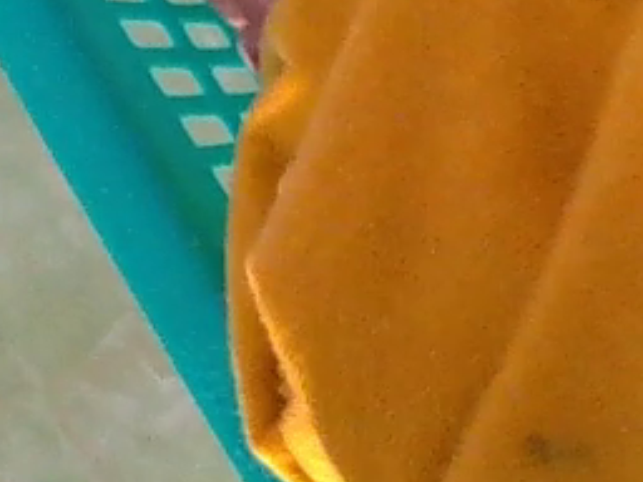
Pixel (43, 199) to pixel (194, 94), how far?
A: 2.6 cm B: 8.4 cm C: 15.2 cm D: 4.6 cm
C: 15.2 cm
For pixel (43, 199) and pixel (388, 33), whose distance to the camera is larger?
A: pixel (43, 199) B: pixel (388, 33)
A: pixel (43, 199)
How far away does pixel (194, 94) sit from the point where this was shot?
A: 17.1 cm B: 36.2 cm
A: 17.1 cm
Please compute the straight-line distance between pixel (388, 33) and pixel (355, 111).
0.8 cm.
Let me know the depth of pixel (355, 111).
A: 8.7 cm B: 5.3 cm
A: 8.7 cm
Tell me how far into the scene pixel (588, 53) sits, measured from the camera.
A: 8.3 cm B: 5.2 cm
A: 8.3 cm
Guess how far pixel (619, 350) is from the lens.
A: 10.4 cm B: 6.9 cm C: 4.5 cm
B: 6.9 cm
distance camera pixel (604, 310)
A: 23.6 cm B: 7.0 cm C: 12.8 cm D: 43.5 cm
B: 7.0 cm
